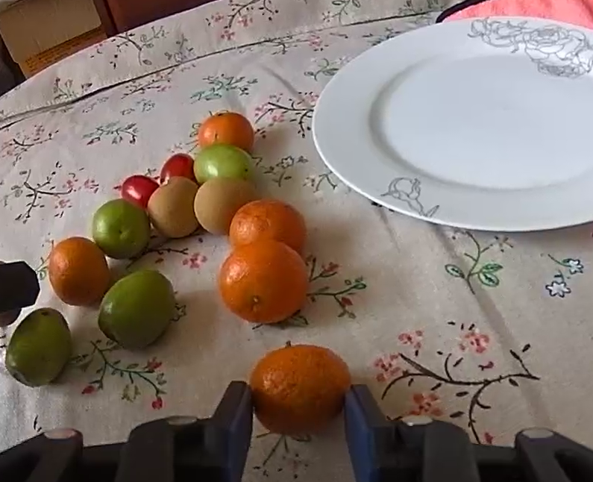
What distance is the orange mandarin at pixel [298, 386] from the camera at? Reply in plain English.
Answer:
Seen from the camera, the orange mandarin at pixel [298, 386] lies at a depth of 5.4 inches.
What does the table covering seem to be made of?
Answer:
It seems to be made of woven fabric.
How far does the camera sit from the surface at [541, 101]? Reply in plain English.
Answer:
The camera is separated from the surface at [541, 101] by 11.0 inches.
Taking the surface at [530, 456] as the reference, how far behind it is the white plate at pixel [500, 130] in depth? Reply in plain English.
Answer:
From the viewpoint, the white plate at pixel [500, 130] is farther than the surface at [530, 456] by approximately 7.5 inches.
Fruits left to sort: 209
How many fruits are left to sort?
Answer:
209 fruits
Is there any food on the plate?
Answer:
No, it's empty.
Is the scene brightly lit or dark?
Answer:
Bright
